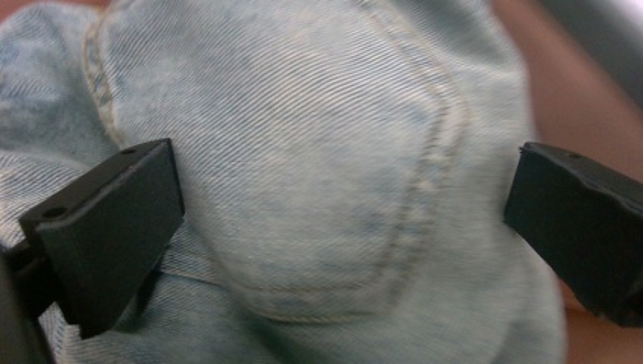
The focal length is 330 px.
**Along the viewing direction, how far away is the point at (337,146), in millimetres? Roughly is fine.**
roughly 84 mm

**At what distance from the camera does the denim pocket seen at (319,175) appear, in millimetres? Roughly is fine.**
roughly 78 mm

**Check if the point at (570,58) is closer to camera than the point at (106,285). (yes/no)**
no

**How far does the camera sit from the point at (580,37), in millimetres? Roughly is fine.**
roughly 82 mm

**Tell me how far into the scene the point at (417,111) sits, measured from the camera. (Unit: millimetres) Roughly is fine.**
roughly 87 mm

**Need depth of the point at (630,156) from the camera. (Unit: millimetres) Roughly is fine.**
roughly 80 mm

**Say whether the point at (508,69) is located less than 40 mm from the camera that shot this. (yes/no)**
no

